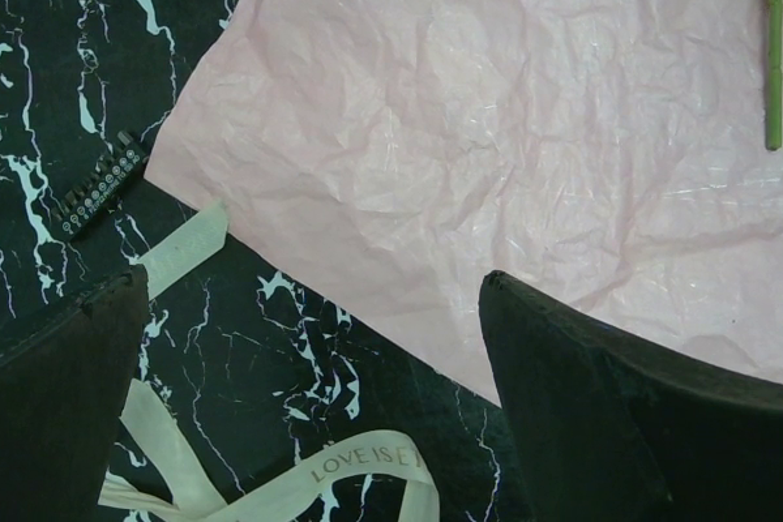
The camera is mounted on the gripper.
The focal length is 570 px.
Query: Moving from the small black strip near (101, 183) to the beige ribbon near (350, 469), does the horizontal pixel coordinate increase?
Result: Yes.
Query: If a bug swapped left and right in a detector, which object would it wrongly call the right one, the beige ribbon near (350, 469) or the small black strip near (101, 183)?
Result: The small black strip.
